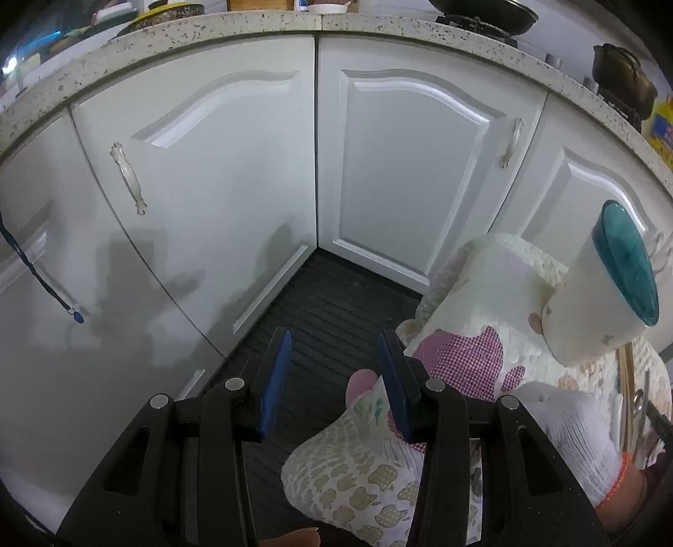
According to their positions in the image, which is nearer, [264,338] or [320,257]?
[264,338]

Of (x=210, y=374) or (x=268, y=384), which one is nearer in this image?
(x=268, y=384)

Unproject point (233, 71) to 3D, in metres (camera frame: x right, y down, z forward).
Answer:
(-0.146, -0.298, 0.271)

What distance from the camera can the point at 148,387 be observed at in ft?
1.26

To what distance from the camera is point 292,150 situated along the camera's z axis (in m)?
0.51

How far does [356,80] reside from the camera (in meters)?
0.41

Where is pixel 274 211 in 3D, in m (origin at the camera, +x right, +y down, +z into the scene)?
(-0.132, -0.144, 0.567)

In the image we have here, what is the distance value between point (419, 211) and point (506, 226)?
20.4 cm

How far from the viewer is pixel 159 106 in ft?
0.69

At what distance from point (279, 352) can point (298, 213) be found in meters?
0.60

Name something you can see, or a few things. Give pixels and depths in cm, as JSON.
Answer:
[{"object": "dark floor mat", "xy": [336, 294], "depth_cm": 79.5}]

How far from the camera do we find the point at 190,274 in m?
0.41

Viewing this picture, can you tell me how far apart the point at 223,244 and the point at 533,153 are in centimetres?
60.9

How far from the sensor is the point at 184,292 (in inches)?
16.18

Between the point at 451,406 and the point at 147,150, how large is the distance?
37.0 centimetres

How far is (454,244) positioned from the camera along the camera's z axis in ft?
1.88

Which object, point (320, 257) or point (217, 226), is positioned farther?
point (320, 257)

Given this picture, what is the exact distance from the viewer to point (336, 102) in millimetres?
463
